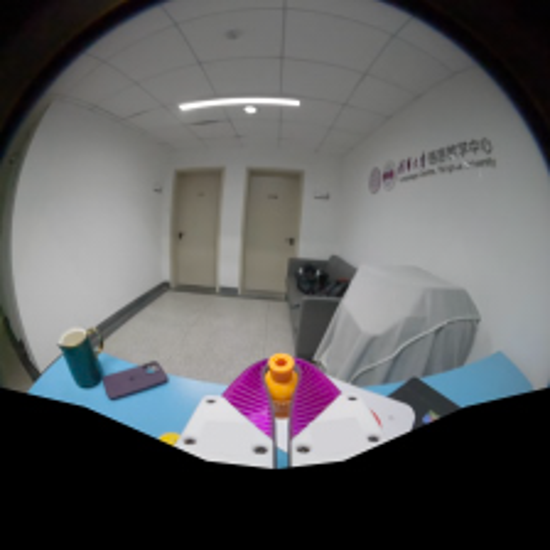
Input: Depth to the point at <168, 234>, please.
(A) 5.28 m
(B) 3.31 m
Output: B
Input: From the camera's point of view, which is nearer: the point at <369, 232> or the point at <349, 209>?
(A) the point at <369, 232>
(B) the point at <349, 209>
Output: A
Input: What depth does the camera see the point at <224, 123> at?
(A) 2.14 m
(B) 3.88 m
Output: A
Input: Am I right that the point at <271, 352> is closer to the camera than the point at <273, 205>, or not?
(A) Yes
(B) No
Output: A
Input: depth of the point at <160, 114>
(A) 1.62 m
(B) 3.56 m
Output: A
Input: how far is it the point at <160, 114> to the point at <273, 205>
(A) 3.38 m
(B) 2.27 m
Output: B
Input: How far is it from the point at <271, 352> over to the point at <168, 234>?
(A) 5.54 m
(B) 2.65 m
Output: B
